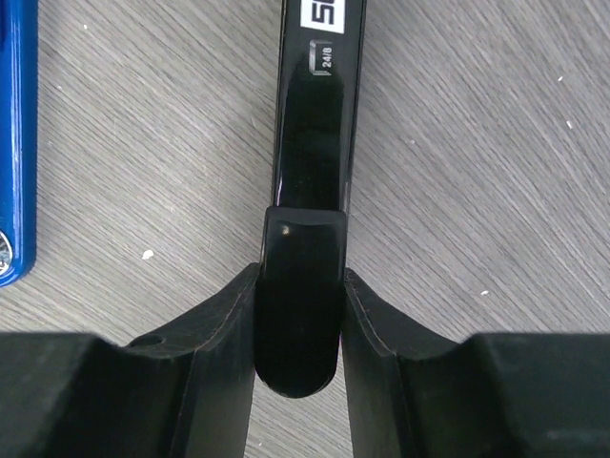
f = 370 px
(1) Depth estimate for the black stapler @ 315,143, please. Report lengths in mm. Return JSON.
Solution: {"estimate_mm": 117}
(2) distance camera pixel 437,301
Report lengths in mm. Return JSON.
Solution: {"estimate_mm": 198}
(3) Which of pixel 462,244 or pixel 91,92 is the shorter distance from the camera? Return JSON.
Solution: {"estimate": "pixel 91,92"}
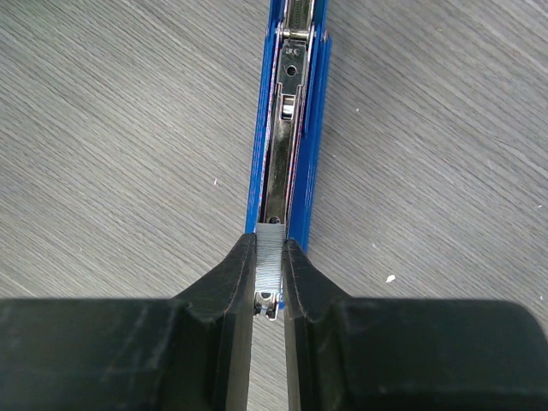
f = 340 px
(4) Depth estimate for the long blue stapler @ 289,103, please. Report lengths in mm. Return JSON.
Solution: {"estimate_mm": 148}
(5) distance camera pixel 438,236
Report lengths in mm. Return JSON.
Solution: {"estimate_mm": 182}
(6) Which of pixel 143,254 or pixel 460,119 is the shorter distance from the camera? Return JSON.
Solution: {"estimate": "pixel 460,119"}
